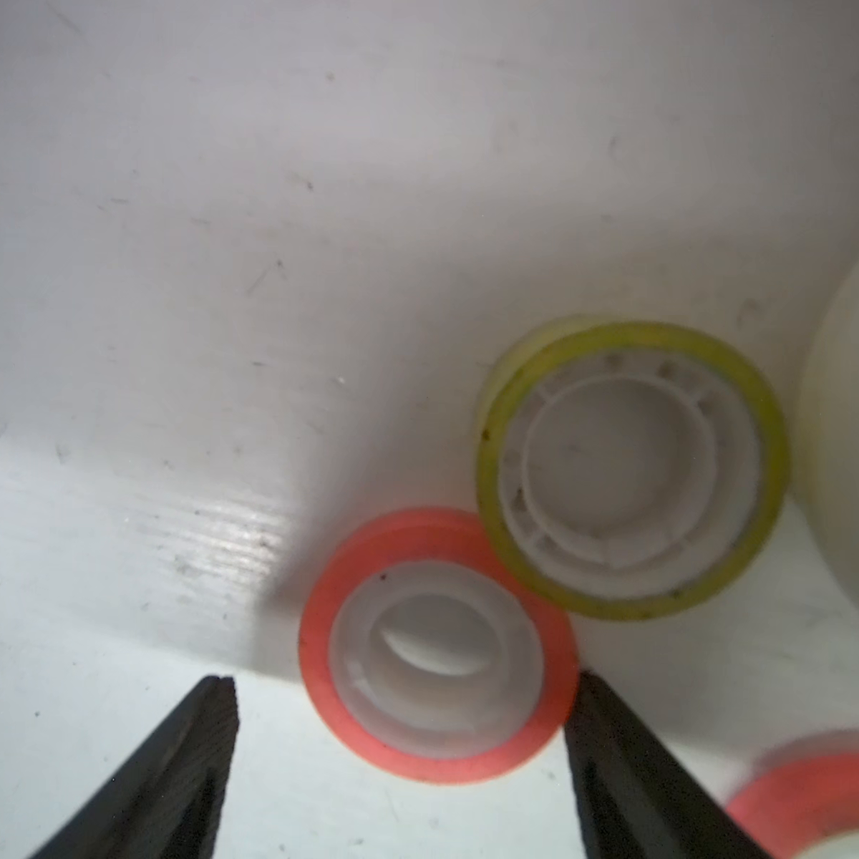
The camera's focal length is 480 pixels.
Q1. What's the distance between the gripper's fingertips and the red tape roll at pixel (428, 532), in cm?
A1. 3.4

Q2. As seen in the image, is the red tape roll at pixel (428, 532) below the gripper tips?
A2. no

